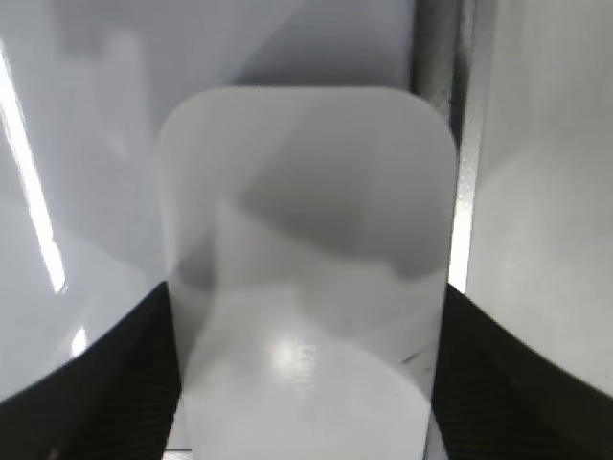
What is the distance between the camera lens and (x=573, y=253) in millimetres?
146

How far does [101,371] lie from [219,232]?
0.034 m

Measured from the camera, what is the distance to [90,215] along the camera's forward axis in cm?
13.6

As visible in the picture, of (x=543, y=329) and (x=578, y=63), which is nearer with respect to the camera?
(x=578, y=63)

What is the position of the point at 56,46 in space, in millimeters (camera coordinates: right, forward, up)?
(-62, 117, 41)

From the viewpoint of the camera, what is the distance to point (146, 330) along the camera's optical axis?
3.62 inches

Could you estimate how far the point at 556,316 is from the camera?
15.6 cm

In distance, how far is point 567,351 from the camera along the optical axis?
0.162 m

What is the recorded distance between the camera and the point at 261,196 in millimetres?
97

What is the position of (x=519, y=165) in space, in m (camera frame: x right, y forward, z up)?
(0.060, 0.134, 0.013)

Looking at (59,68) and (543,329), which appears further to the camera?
(543,329)

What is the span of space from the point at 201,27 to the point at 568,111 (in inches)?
3.87

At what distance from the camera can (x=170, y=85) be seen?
0.121 metres

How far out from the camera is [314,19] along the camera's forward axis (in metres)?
0.113

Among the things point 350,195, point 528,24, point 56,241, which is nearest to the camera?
point 350,195

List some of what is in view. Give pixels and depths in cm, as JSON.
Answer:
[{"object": "eraser", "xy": [305, 278], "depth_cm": 10.2}]

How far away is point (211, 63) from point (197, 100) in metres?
0.028

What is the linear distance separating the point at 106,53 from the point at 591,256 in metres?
0.150
